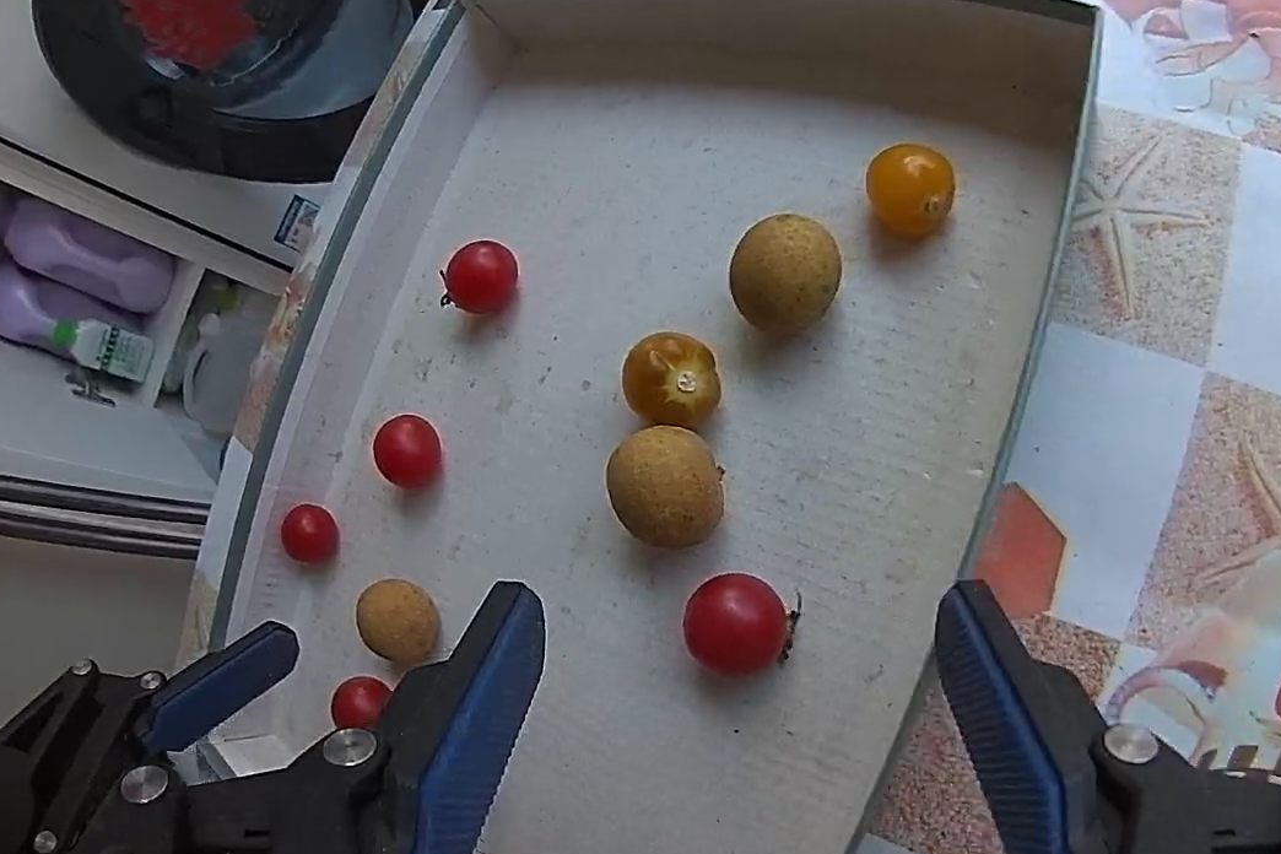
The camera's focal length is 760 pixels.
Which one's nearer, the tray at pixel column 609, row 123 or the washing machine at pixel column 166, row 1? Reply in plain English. Comparing the tray at pixel column 609, row 123 and the washing machine at pixel column 166, row 1, the smaller distance from the camera belongs to the tray.
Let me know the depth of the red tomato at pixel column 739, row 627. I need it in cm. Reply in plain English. The photo places the red tomato at pixel column 739, row 627 at a depth of 15.3 centimetres.
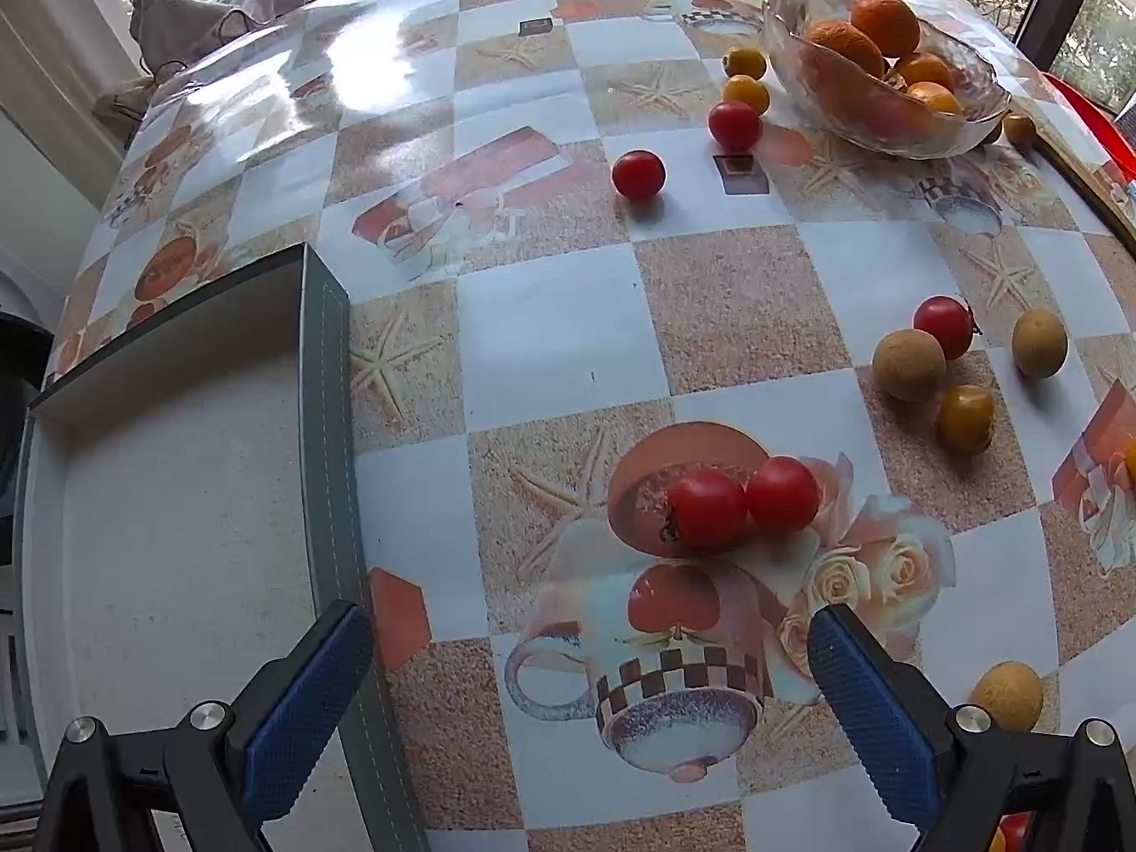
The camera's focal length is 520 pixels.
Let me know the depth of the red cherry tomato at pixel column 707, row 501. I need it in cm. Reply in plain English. The photo places the red cherry tomato at pixel column 707, row 501 at a depth of 13.6 centimetres.
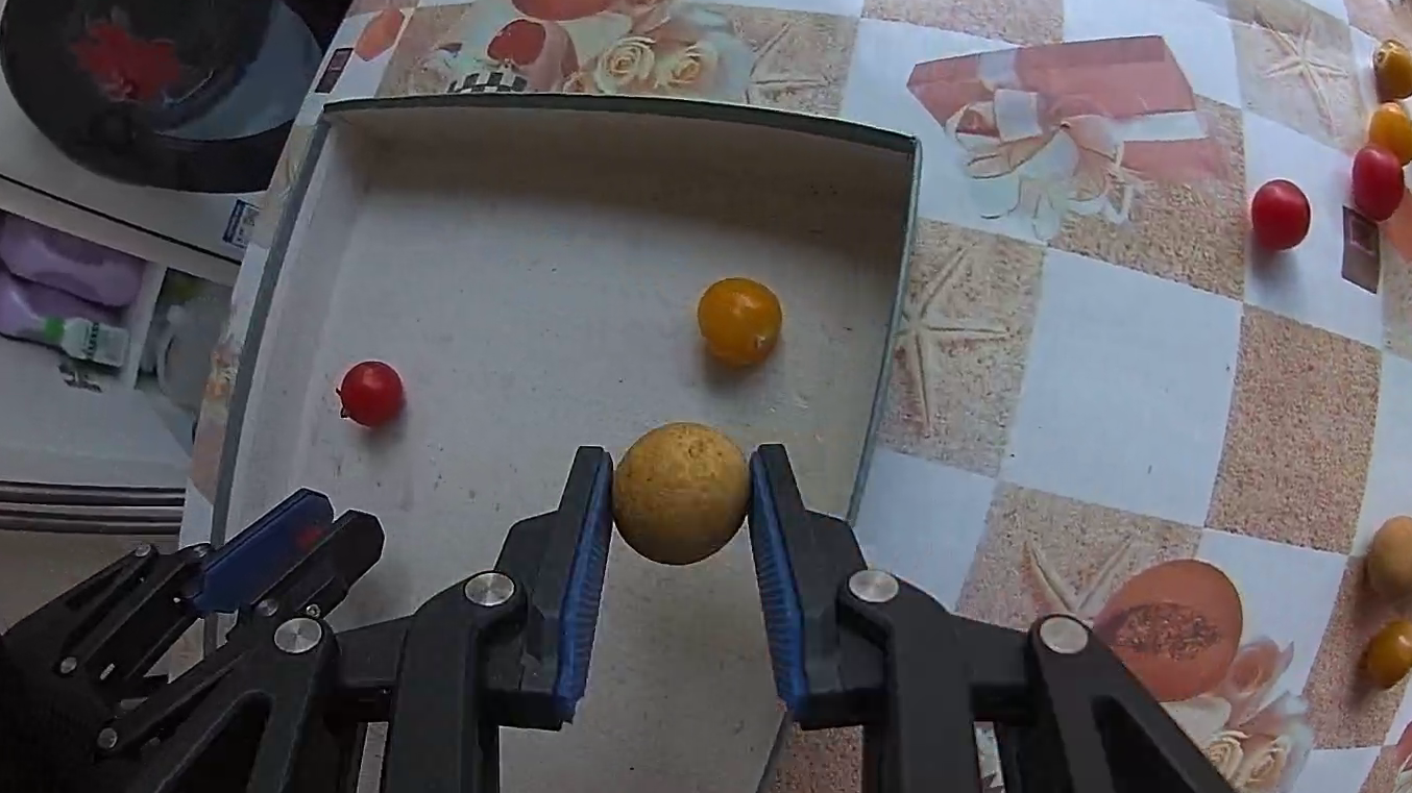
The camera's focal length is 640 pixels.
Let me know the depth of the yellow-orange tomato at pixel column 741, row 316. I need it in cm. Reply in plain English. The photo places the yellow-orange tomato at pixel column 741, row 316 at a depth of 15.7 centimetres.
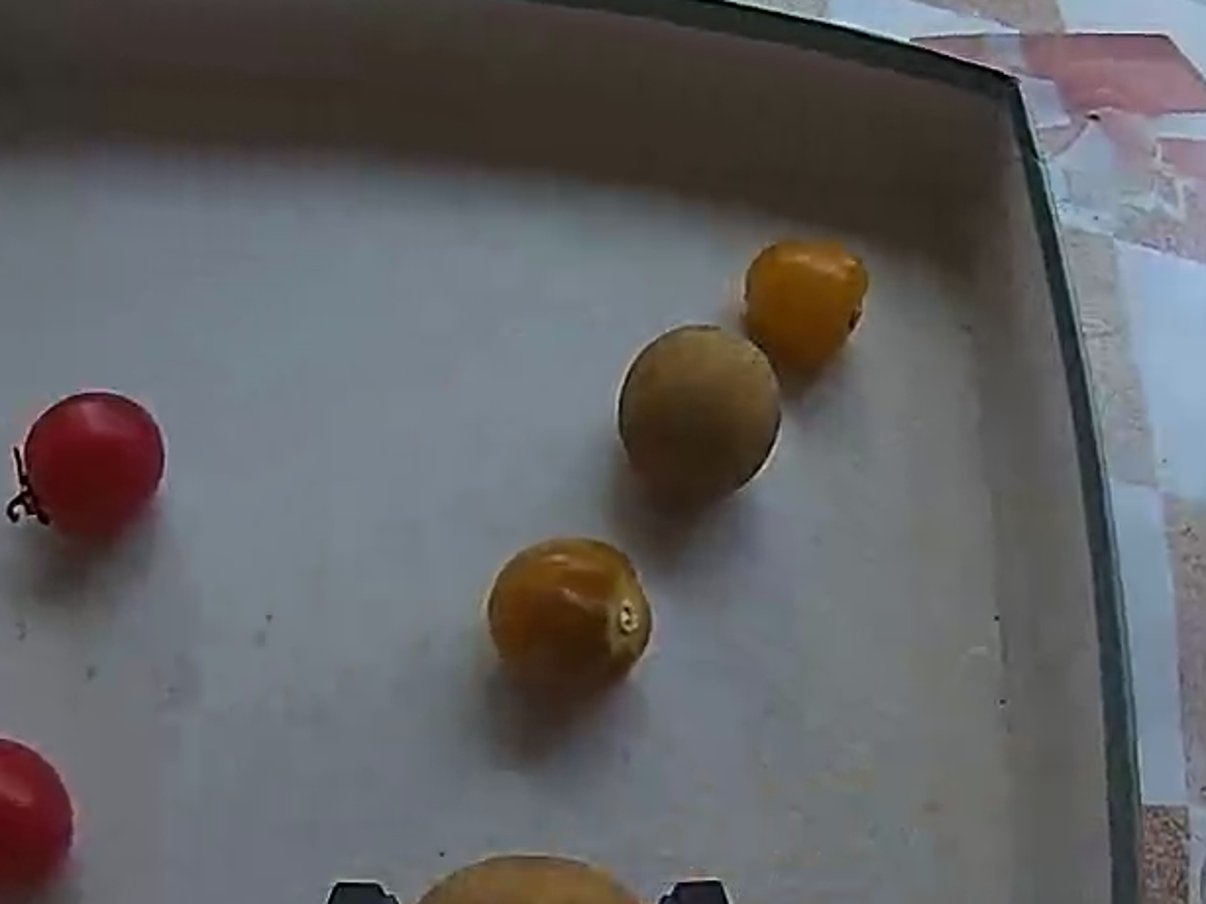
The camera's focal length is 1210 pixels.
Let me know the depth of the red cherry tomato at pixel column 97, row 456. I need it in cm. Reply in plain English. The photo places the red cherry tomato at pixel column 97, row 456 at a depth of 17.2 centimetres.
